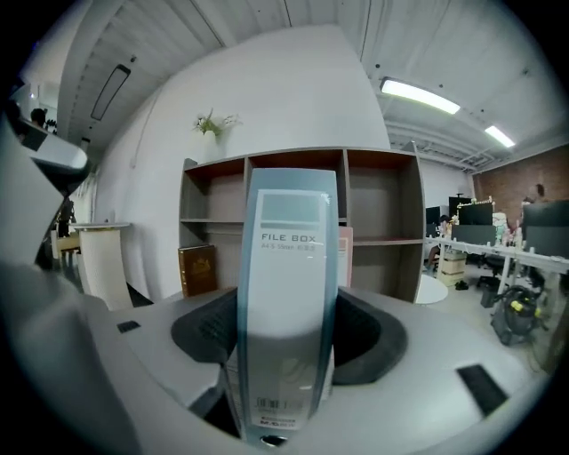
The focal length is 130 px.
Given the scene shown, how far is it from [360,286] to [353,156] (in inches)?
18.81

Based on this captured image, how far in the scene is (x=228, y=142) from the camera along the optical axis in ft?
1.893

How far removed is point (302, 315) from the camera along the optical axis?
0.066 meters

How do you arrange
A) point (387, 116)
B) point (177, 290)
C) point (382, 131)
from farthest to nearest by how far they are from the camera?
point (387, 116) → point (177, 290) → point (382, 131)

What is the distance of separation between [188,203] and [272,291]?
61.0 centimetres

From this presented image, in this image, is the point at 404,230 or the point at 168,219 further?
the point at 168,219

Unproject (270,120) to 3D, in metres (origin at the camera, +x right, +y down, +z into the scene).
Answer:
(-0.081, -0.476, 0.536)

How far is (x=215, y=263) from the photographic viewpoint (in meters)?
0.571

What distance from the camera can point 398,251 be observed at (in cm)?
43.0

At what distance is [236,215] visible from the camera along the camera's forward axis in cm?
55.5

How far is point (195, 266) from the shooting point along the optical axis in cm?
46.4

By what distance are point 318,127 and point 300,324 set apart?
0.643m

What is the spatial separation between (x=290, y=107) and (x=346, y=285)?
0.726 metres

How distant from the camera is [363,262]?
0.462 meters

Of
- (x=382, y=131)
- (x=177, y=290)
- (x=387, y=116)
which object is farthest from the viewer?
(x=387, y=116)

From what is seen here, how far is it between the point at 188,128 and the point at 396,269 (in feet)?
4.427

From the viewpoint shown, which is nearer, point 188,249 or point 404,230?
point 404,230

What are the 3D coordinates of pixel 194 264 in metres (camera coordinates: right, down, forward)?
(-0.375, 0.169, 0.461)

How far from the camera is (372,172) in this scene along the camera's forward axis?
453 mm

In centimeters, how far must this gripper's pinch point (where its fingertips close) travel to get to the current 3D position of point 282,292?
4.0

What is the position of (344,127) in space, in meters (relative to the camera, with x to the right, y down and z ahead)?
(0.239, -0.402, 0.474)

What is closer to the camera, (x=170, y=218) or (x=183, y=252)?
(x=183, y=252)

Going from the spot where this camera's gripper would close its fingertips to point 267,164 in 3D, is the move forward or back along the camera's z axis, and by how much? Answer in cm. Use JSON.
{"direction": "forward", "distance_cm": 36.3}

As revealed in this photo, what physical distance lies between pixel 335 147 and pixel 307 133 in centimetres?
22.2

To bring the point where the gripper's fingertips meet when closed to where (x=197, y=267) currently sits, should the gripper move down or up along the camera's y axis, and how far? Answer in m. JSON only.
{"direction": "down", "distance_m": 0.132}

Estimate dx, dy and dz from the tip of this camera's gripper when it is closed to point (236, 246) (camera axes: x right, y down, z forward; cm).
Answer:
(-21.3, 5.2, 44.7)

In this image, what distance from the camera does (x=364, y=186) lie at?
1.509 feet
